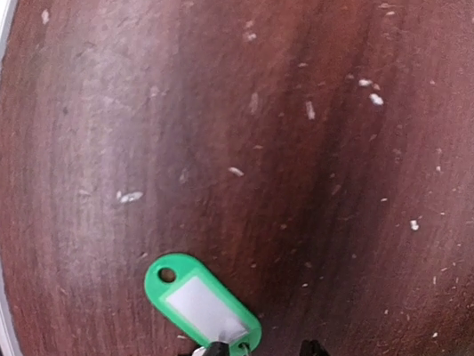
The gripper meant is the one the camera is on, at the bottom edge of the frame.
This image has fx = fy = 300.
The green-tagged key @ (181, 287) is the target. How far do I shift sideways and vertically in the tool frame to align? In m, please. Left: 0.028 metres; up: 0.020 metres
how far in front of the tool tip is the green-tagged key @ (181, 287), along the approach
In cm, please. 1.1 centimetres
